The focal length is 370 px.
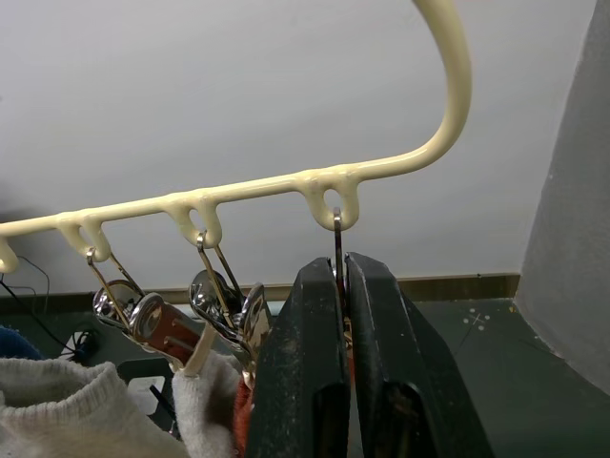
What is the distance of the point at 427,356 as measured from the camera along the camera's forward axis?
6.4 cm

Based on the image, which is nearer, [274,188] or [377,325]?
[377,325]

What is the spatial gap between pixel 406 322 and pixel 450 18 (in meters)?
0.063

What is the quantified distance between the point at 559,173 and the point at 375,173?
834 millimetres

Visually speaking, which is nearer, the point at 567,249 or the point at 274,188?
the point at 274,188

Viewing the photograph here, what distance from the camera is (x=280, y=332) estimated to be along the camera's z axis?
0.071 m

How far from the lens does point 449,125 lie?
0.096 meters

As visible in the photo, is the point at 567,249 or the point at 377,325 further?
the point at 567,249

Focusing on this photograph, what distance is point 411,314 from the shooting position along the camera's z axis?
2.87 inches

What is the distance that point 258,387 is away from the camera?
0.205 ft

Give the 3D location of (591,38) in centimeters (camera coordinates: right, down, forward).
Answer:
(48.5, -31.8, 62.5)

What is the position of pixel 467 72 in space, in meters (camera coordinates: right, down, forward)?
(0.037, -0.035, 0.085)

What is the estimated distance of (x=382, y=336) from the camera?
0.217ft

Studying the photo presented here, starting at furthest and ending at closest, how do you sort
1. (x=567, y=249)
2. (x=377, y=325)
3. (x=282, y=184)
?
(x=567, y=249) → (x=282, y=184) → (x=377, y=325)

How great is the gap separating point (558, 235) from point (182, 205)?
2.960 ft

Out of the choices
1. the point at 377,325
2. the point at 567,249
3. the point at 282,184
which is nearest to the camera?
the point at 377,325

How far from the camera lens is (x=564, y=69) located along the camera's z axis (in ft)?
2.324

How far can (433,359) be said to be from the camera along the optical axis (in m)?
0.064

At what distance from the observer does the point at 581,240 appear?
2.423ft

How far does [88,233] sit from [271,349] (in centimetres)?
10.1

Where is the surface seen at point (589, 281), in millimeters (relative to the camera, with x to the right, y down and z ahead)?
(570, 109, 739)

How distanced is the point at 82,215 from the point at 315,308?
10.4 centimetres
